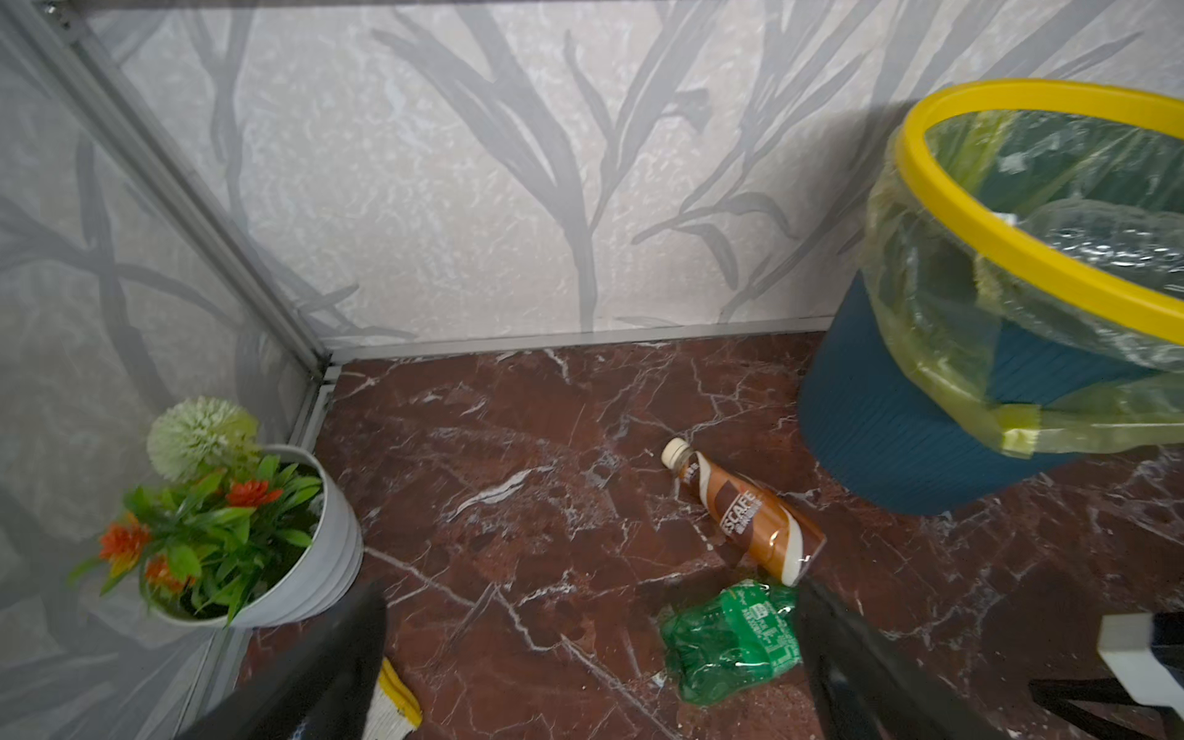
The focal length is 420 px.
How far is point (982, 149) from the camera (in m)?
0.364
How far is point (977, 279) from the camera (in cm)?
23.9
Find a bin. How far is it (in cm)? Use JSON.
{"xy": [1001, 361], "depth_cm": 26.6}
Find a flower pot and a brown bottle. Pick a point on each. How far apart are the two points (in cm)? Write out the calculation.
Flower pot: pixel (322, 574), depth ≈ 33.9 cm
Brown bottle: pixel (783, 541), depth ≈ 36.9 cm
Gap across the image ≈ 39.1 cm
Depth gap = 36.9 − 33.9 = 3.0 cm
Total distance = √(gap across the image² + depth gap²) = √(39.1² + 3.0²) = 39.2 cm
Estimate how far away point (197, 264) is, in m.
0.432
